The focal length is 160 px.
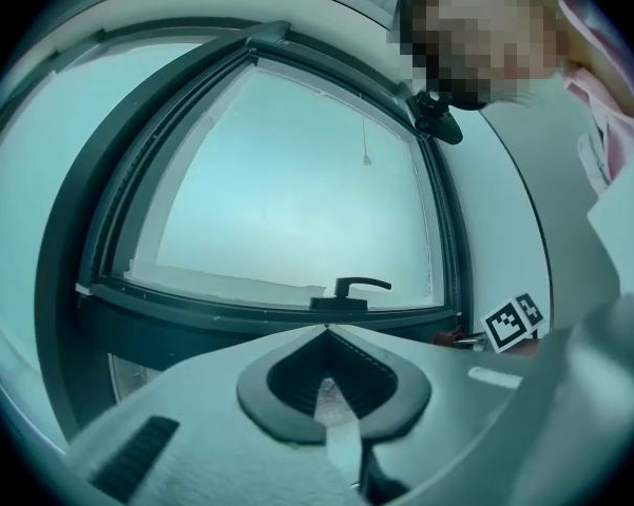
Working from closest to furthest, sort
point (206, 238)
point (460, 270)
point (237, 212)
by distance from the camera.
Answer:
point (206, 238) → point (237, 212) → point (460, 270)

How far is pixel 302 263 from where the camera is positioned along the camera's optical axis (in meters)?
0.306

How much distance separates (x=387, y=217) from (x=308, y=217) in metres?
0.245

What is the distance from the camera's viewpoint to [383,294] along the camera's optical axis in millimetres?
372

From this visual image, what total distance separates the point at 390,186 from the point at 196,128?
1.857ft

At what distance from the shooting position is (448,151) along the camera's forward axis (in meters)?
0.505

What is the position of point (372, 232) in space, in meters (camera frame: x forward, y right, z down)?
(0.395, 0.144, -0.053)

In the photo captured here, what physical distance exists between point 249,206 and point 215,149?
160 mm

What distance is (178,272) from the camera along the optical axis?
0.219m

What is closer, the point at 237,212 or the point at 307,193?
the point at 237,212

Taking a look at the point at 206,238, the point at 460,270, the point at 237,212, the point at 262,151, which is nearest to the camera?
the point at 206,238

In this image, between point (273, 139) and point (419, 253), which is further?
point (419, 253)

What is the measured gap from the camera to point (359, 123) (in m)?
0.485

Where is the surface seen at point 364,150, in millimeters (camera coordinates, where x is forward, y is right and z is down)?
(456, 155, -339)

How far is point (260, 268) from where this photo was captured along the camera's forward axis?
274 millimetres

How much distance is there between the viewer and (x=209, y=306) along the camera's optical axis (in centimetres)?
18.1

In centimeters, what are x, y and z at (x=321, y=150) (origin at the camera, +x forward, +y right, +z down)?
(38.1, 1.0, -27.5)

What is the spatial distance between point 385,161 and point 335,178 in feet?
0.858

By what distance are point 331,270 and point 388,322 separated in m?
0.150

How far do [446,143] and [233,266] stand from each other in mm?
933

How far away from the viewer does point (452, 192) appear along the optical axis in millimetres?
468

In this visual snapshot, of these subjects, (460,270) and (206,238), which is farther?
(460,270)

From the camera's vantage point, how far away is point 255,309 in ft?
0.694
